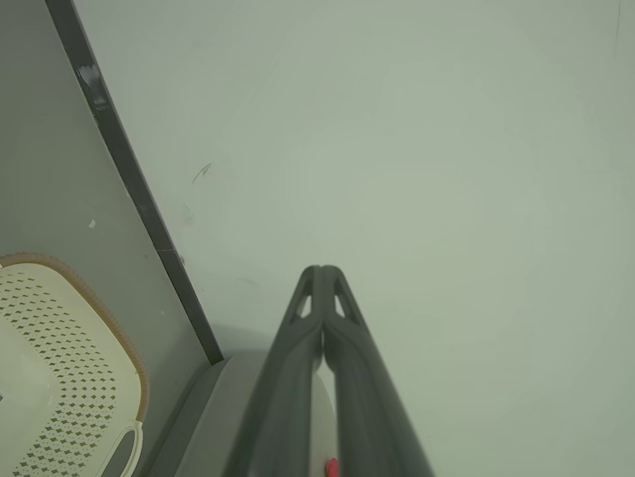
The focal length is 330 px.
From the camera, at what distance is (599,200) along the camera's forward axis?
487 millimetres

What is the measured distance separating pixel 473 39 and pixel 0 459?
0.828 metres

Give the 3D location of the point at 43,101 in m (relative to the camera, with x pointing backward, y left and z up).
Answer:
(-0.484, 0.428, 0.215)

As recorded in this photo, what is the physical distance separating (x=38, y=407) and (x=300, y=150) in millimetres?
539

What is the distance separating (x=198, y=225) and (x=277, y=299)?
0.767 ft

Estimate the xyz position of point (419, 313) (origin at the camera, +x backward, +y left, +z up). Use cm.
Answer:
(-67.3, -21.7, -15.9)

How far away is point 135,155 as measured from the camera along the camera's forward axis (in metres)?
0.612

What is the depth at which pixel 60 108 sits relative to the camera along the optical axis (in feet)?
1.681

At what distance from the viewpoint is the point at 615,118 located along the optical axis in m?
0.428

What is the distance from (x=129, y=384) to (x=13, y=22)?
1.811ft

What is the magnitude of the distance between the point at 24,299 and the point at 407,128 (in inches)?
22.42

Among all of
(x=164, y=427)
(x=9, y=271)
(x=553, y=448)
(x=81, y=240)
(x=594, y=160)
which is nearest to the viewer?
(x=9, y=271)

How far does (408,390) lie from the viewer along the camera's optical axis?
2.608 feet

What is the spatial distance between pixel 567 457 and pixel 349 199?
93.2 centimetres

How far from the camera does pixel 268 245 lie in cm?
66.2

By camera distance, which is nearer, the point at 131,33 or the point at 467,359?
the point at 131,33

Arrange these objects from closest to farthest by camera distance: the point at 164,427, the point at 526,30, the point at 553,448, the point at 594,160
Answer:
the point at 526,30, the point at 594,160, the point at 164,427, the point at 553,448

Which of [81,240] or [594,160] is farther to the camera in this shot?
[81,240]

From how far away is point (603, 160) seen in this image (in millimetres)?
458

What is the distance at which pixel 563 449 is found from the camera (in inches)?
31.33

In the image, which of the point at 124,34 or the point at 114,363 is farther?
the point at 124,34

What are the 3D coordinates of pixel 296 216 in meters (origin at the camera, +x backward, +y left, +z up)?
(-0.617, 0.039, 0.042)

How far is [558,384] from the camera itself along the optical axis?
68.7 cm
